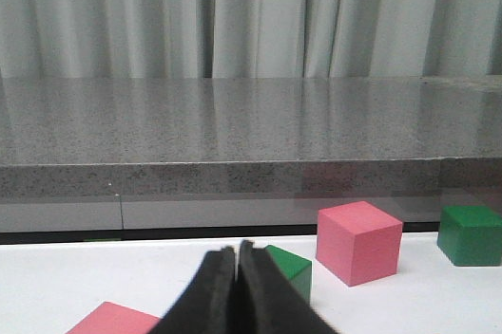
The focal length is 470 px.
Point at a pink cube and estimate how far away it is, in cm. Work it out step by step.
Location: (358, 235)
Endpoints: (316, 241), (399, 246)
Size in the image = sqrt((399 - 316)**2 + (246 - 241)**2) = 83 px
Actual size ~ 8.4 cm
Depth = focal length * actual size / size in the image = 470 * 8.4 / 83 = 47.6 cm
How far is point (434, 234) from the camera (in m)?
0.574
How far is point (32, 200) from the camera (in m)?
0.539
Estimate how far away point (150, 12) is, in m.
1.081
